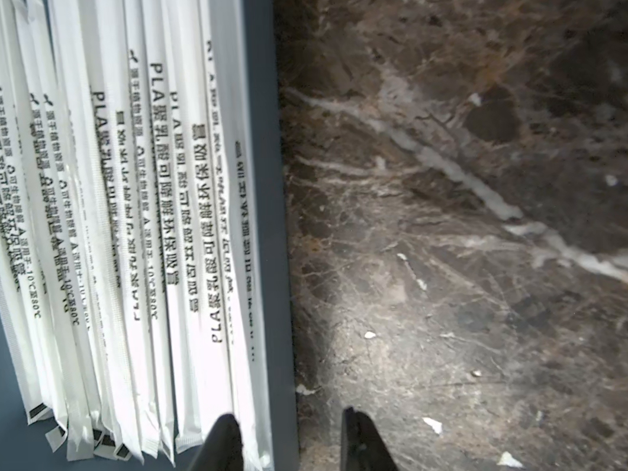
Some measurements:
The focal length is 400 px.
sideways + vertical offset from gripper axis to the box many straws at (106, 180)
[1] 9 cm to the right; 1 cm up [2] 9 cm to the left; 1 cm up
=> [2]
The box many straws at (106, 180): how far in front of the fingers, along the direction the hand points?
[1] 11 cm [2] 7 cm
=> [1]
